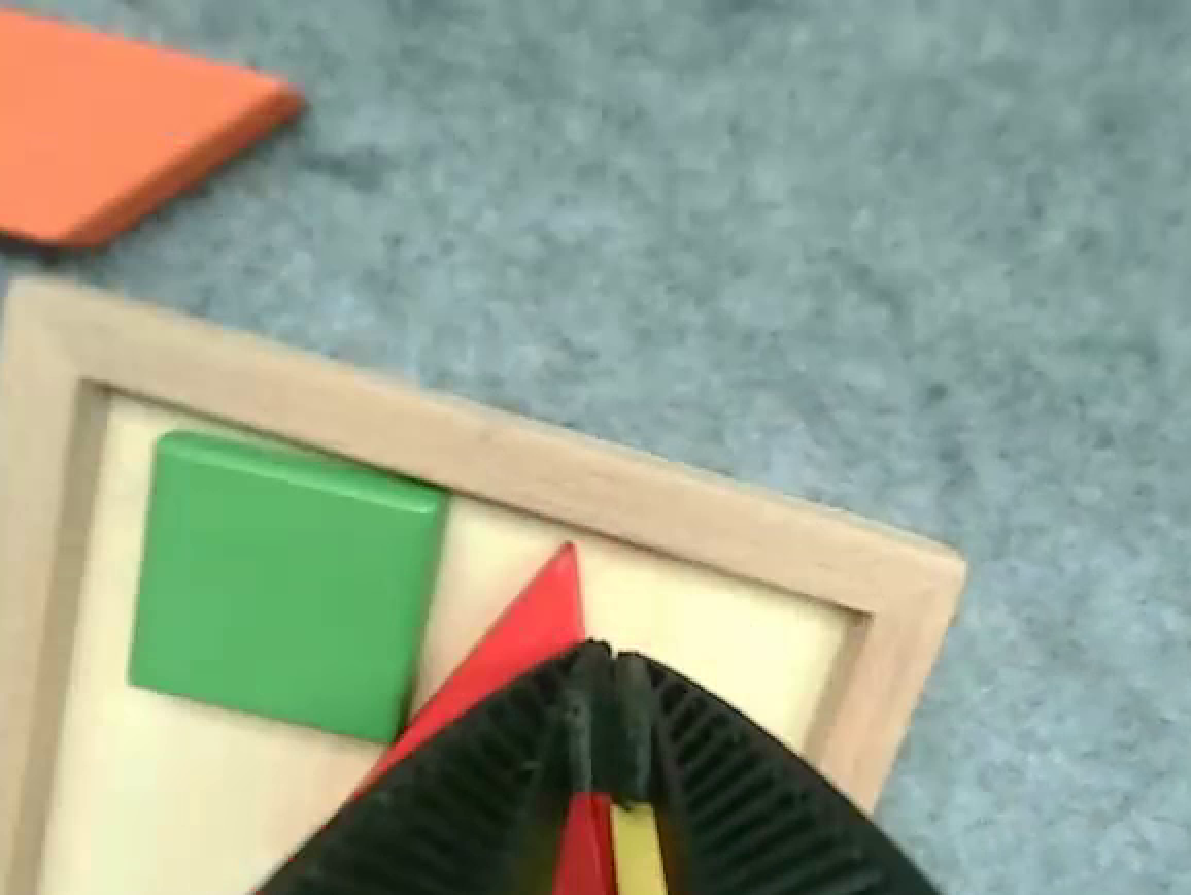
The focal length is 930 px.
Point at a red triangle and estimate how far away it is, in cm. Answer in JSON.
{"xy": [538, 627], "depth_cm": 12.3}
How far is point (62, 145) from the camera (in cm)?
10.7
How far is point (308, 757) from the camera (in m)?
0.131
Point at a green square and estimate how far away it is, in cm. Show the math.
Pixel: (287, 582)
Opposite edges: (145, 556), (425, 613)
Size in the image = √((425 − 145)² + (613 − 556)²) = 286 px
Actual size ≈ 3.5 cm
Distance from the camera = focal length × actual size / size in the image = 930 × 3.5 / 286 = 11.4 cm
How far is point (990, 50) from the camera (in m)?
0.113
